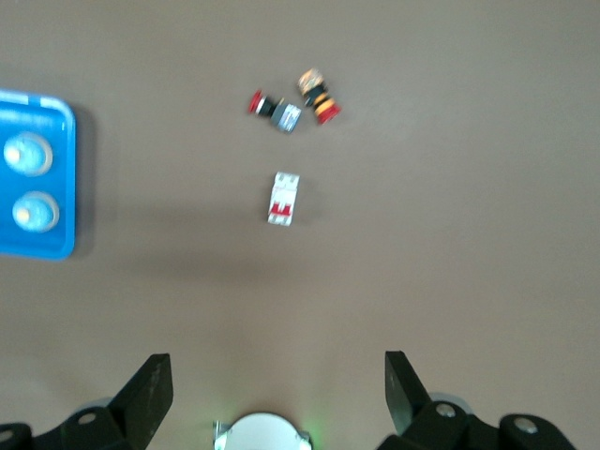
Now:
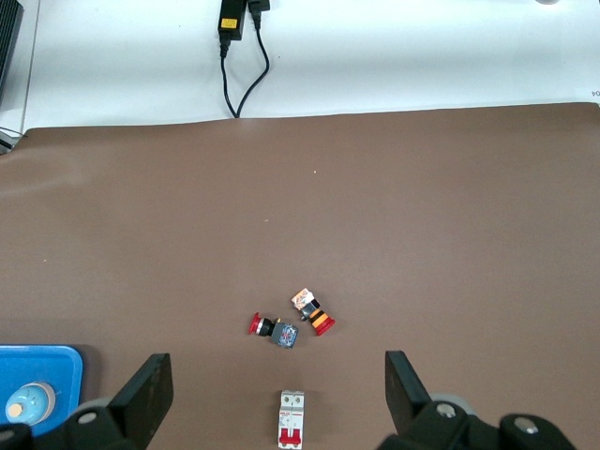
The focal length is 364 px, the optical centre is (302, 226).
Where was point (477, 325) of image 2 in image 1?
[486, 136]
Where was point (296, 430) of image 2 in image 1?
[287, 206]
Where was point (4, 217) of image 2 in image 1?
out of view
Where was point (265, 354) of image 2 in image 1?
[264, 137]
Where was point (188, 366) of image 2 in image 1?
[185, 138]
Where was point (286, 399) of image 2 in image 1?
[280, 179]
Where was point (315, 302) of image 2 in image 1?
[322, 86]
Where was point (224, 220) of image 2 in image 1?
out of view
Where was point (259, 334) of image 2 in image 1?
[258, 114]
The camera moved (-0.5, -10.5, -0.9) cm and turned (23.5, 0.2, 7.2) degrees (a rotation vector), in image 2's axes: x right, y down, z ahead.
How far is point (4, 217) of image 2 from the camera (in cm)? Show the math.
Same point in image 1: out of view, so can't triangulate
Estimated depth ≈ 66.7 cm
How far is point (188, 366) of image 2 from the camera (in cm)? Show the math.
Same point in image 1: (185, 138)
Lens distortion: small
Corrected for the turn = (185, 138) rotated by (-23.5, -0.2, -7.2) degrees = (184, 305)
Disparity in y = 305 − 366 = -61 px
Pixels from centre = 305 − 226 = 79 px
Depth = (focal length × move down − pixels from centre × move ahead) / disparity = (364 × (-10.5) − 79 × (-0.9)) / (-61) = (-3822 − (-71.1)) / (-61) = -3750.9 / (-61) = 61.5 cm
